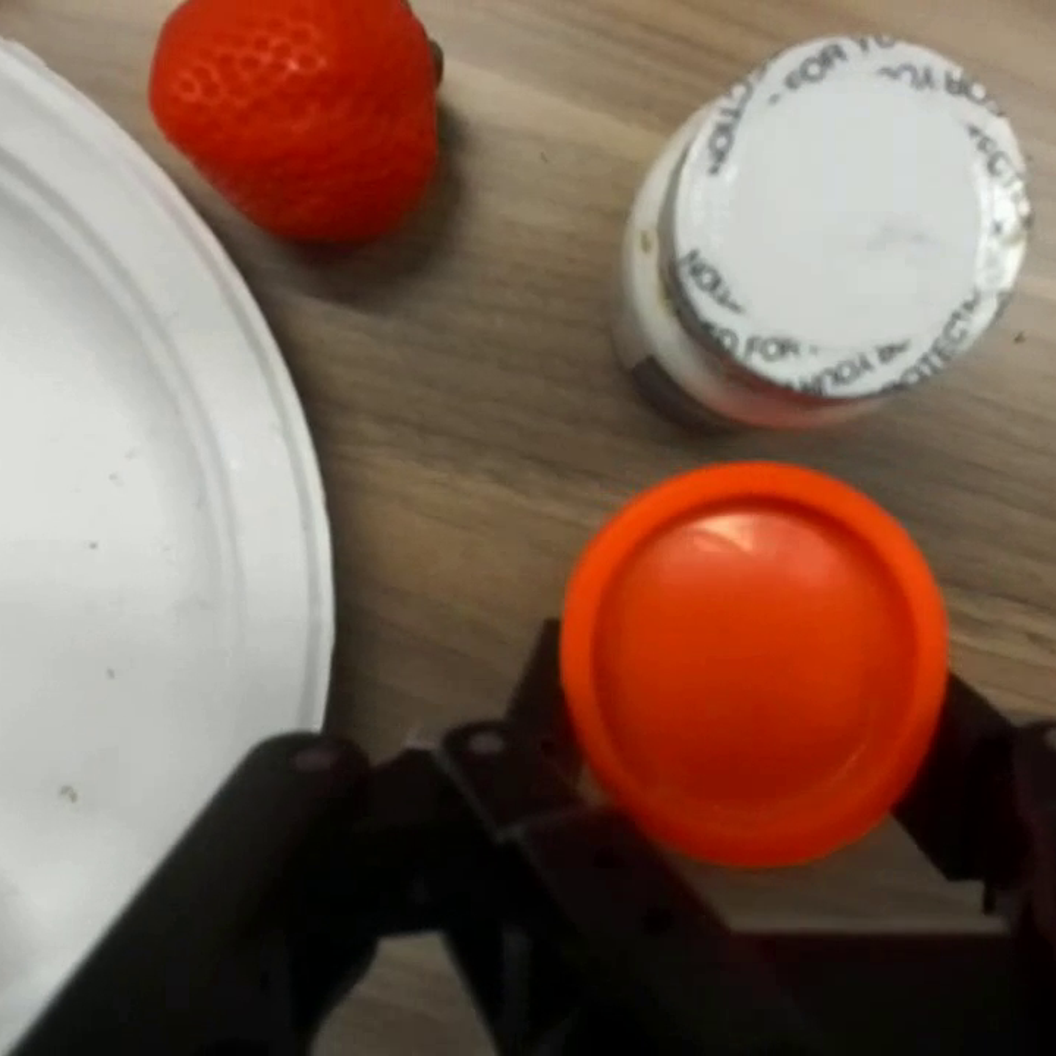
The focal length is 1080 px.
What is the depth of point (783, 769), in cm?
15.0
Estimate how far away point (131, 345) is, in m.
0.199
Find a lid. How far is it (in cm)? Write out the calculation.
Pixel: (756, 625)
Edges: (753, 464), (753, 864)
Size in the image = 864 - 464 = 400 px
Actual size: about 5.5 cm
Distance = focal length * actual size / size in the image = 1080 * 5.5 / 400 = 14.8 cm
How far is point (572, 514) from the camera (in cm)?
20.7
